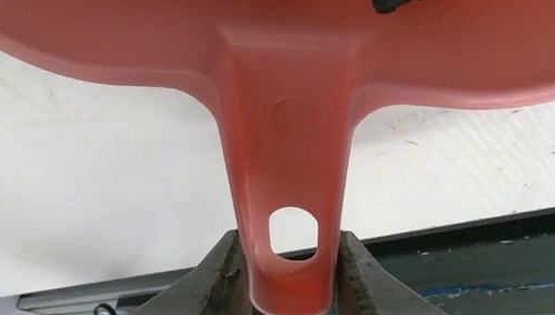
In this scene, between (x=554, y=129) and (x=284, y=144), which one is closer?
(x=284, y=144)

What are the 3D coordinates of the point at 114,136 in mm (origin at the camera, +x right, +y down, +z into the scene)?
(-65, -8, 194)

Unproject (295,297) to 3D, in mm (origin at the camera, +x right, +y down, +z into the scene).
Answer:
(5, 38, 125)

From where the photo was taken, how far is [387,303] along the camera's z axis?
8.3 centimetres

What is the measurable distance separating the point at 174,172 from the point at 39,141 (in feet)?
0.19

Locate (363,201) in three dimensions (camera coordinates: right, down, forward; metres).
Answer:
(0.039, 0.020, 0.210)

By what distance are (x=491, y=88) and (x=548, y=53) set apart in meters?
0.01

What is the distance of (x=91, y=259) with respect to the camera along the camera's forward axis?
355 millimetres

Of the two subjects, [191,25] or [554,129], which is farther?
[554,129]

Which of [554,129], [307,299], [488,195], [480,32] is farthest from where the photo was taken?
[488,195]

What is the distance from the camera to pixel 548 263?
0.807 ft

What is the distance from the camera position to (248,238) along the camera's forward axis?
11.4cm

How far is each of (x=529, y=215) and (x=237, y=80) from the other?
6.65 inches

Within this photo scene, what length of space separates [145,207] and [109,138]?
0.07m

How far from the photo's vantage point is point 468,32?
95 millimetres

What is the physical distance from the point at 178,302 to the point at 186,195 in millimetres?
150

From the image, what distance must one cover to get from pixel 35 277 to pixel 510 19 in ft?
1.48

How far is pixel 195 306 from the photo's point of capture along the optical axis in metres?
0.08

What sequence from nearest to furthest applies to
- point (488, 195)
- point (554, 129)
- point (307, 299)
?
point (307, 299)
point (554, 129)
point (488, 195)

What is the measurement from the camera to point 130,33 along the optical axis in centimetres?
9.8

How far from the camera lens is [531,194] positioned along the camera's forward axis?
0.602 feet

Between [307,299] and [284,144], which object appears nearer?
[284,144]

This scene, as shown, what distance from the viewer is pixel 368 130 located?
0.17m
